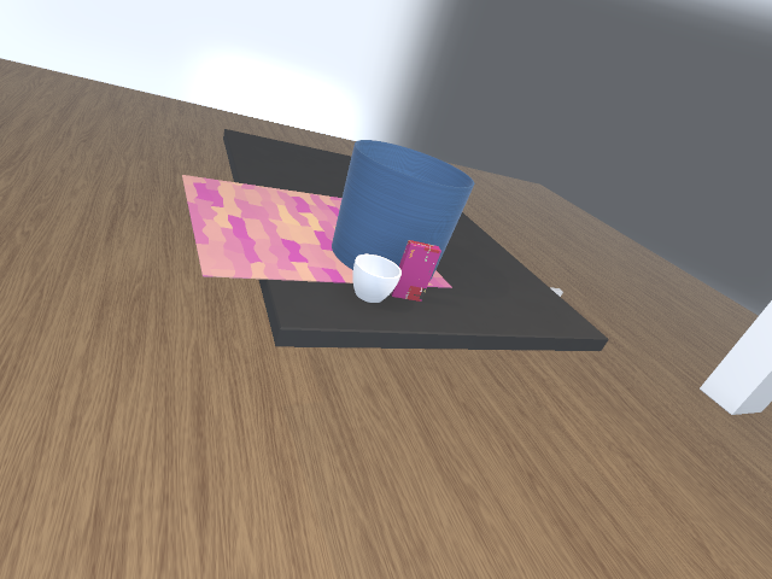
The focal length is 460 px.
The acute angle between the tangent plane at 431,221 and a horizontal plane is 88 deg.
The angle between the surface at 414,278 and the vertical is 0 deg.
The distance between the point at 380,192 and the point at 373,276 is 12.2 cm.
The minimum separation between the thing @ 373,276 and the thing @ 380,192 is 1.5 cm.
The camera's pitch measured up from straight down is 63 deg.
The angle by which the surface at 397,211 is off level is 88 deg.
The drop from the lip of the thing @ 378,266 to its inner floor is 4.3 cm.
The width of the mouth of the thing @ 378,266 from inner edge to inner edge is 6.0 cm.
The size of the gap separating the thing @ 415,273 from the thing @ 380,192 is 1.6 cm.
